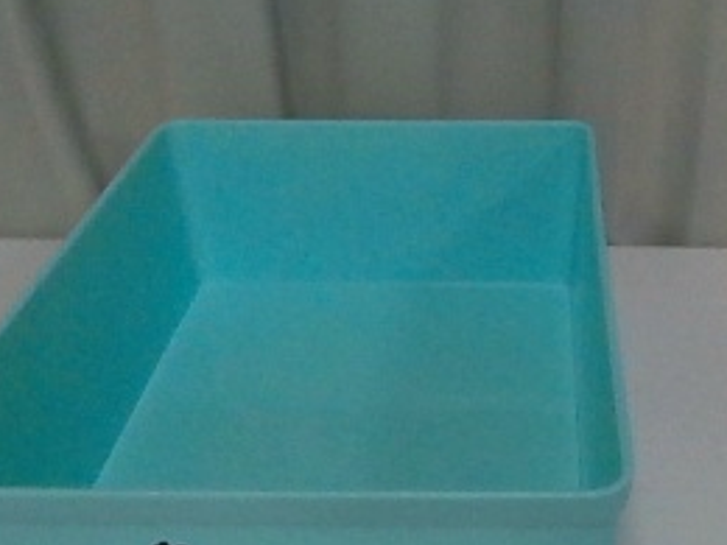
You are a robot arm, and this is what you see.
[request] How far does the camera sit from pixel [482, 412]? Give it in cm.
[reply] 54.4 centimeters
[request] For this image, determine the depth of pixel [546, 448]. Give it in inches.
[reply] 20.2 inches
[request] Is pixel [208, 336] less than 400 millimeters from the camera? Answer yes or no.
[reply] no
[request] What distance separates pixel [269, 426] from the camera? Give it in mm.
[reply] 547 millimeters
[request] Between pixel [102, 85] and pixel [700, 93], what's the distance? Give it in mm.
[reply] 338 millimeters
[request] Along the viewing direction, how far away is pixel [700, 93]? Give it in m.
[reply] 0.611 meters
